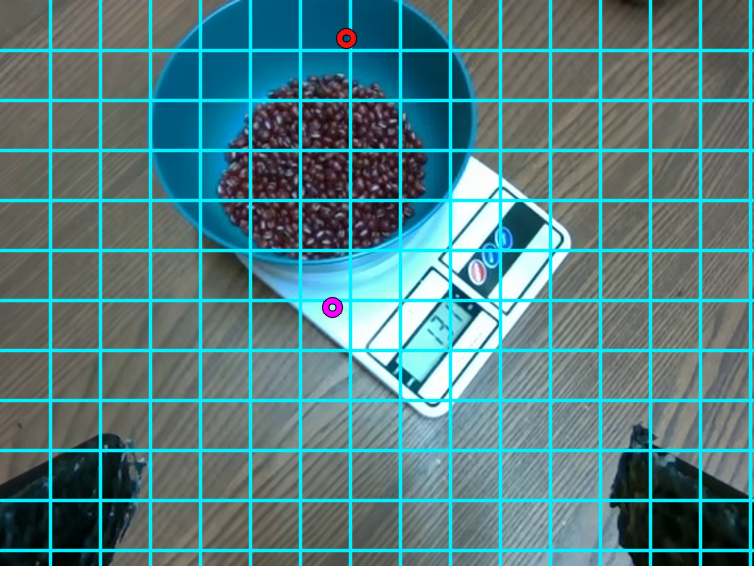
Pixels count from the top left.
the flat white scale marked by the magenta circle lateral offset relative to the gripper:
Left by 1 inch.
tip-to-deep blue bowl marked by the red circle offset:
Left by 1 inch, then up by 3 inches, then forward by 11 inches.
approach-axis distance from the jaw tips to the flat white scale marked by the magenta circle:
8 inches.
